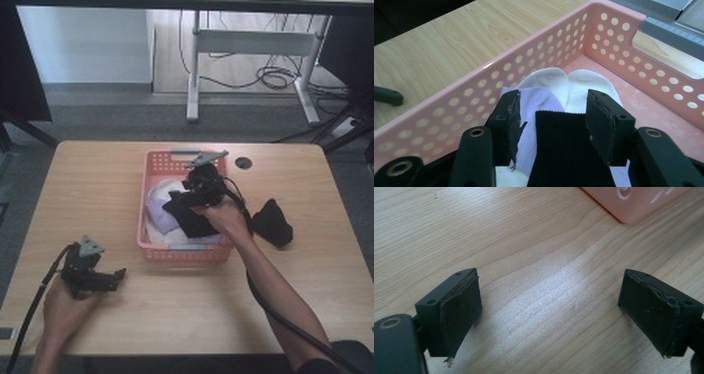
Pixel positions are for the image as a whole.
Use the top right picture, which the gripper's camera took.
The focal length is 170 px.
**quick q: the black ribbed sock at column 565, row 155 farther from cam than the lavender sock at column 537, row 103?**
no

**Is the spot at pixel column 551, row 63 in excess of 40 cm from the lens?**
no

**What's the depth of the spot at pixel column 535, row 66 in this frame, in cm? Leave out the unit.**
20.3

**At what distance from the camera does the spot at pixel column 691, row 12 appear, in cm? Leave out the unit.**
128.0

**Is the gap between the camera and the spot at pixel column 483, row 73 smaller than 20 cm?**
yes

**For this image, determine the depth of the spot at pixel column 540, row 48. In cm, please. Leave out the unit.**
18.9

